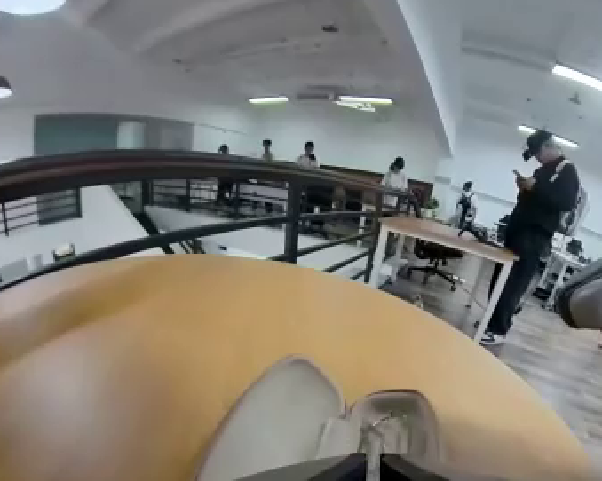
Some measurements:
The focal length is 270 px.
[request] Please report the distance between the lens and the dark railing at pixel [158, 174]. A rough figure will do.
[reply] 0.71 metres
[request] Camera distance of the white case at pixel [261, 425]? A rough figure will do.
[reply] 0.15 metres
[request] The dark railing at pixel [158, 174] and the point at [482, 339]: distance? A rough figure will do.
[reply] 2.17 metres
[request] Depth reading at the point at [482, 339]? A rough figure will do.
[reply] 1.64 metres
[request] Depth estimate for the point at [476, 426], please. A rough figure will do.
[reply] 0.18 metres
